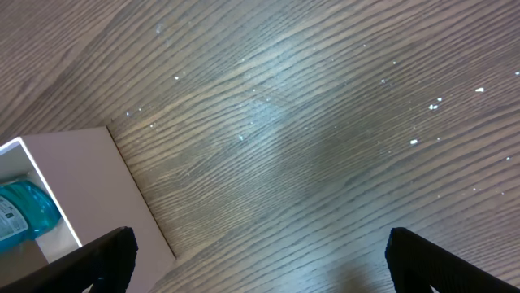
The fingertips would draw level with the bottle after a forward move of 18 centimetres.
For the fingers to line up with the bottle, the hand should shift 28 centimetres left.
